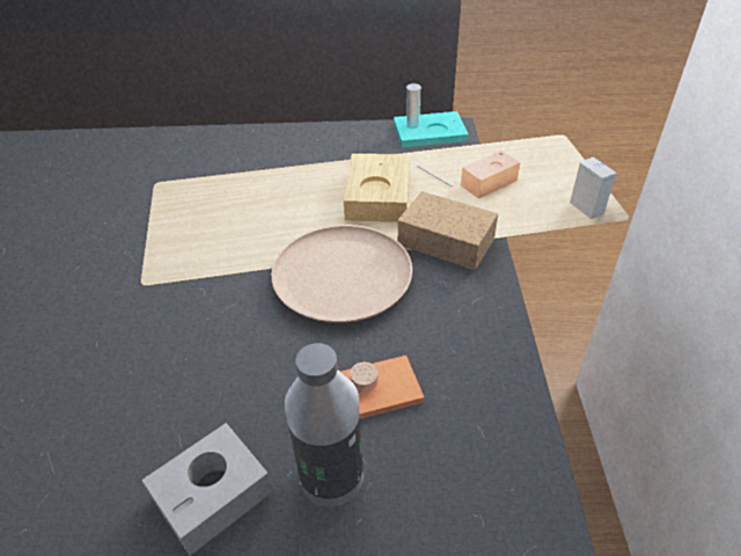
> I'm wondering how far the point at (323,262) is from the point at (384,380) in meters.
0.20
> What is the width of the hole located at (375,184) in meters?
0.04
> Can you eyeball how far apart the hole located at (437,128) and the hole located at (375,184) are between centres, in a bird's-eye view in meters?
0.21
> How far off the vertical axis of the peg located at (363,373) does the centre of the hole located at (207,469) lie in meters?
0.18
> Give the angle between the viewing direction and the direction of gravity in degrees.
46
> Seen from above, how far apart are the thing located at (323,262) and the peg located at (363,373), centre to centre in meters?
0.17
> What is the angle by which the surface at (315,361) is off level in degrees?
0
